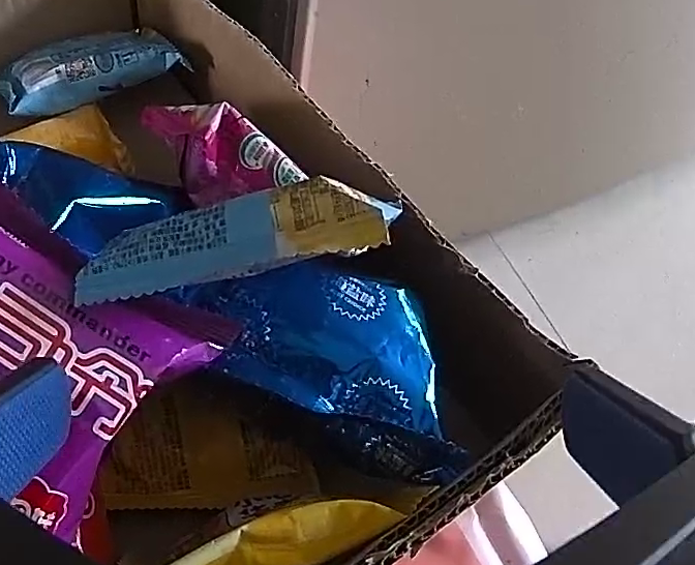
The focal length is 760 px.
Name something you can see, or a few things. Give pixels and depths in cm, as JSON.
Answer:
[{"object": "light blue bar", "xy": [86, 69], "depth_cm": 28.4}, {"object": "shiny blue bag", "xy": [339, 344], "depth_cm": 20.3}, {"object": "pink packet", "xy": [225, 152], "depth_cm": 23.2}, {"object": "blue-and-yellow wafer bar", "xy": [236, 240], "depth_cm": 16.6}, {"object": "cardboard box", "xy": [236, 43], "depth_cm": 28.4}, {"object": "big purple packet", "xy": [29, 313], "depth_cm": 16.2}]

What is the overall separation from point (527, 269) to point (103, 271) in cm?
57.6

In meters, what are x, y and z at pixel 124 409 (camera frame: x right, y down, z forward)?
(-0.050, 0.030, 0.169)

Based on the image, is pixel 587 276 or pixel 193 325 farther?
pixel 587 276

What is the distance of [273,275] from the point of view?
0.207 metres

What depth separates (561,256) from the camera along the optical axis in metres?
0.713

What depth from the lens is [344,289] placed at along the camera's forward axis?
0.694ft

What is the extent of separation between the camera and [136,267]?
0.546 feet

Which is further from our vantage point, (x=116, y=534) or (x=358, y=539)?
(x=116, y=534)

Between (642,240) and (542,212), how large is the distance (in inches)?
4.88

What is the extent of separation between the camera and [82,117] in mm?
283

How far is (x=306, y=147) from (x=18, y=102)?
11.3 centimetres

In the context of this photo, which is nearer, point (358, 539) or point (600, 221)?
point (358, 539)

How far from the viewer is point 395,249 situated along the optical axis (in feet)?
0.812

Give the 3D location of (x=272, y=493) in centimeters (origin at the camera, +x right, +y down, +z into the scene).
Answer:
(-2.2, 6.4, 22.8)

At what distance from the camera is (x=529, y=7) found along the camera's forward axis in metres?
0.447

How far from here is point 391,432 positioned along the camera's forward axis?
197 mm

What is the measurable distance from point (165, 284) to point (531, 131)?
0.458 meters
